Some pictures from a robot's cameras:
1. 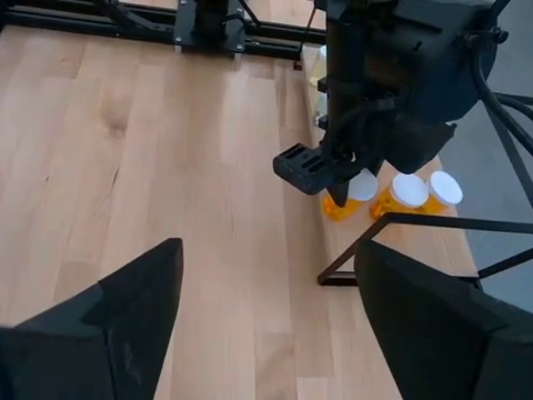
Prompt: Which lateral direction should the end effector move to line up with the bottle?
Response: right

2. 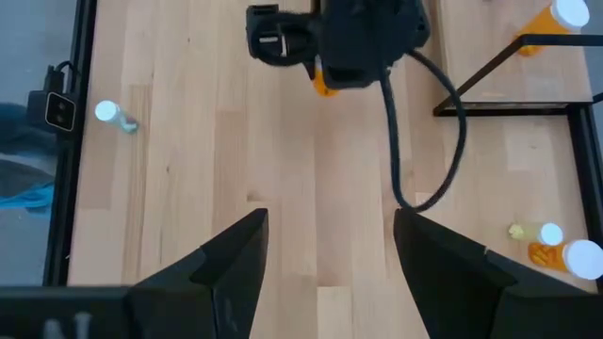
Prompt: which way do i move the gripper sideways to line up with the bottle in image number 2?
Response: right

